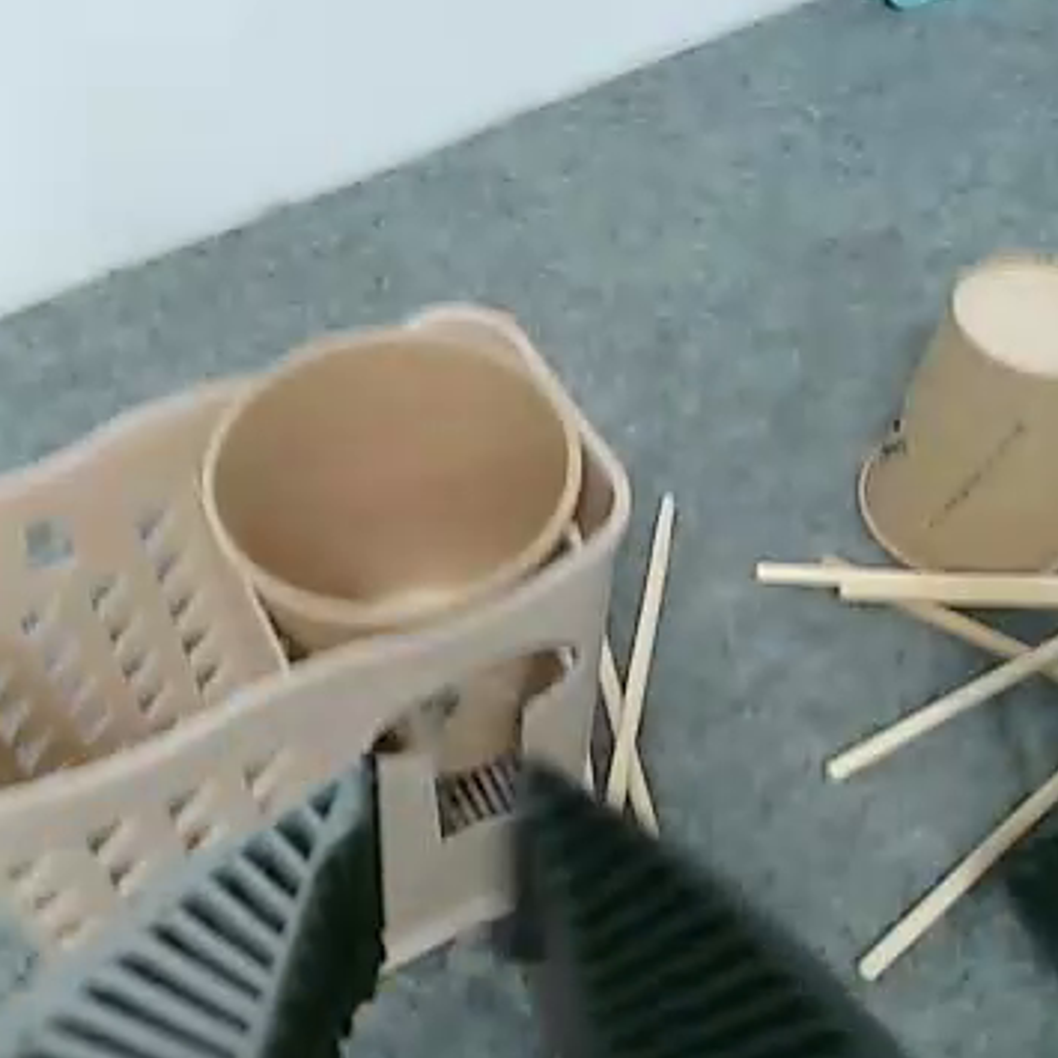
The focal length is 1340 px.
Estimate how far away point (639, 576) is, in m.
0.442
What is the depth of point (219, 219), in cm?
56.5
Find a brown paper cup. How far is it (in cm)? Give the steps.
Location: (976, 481)
Endpoints: (955, 566), (1045, 261)
Size in pixels = √((1045 - 955)² + (566 - 261)²) = 318 px
Actual size ≈ 9.5 cm
Distance = focal length · actual size / size in pixels = 1340 · 9.5 / 318 = 40.0 cm
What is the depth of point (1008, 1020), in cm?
34.9
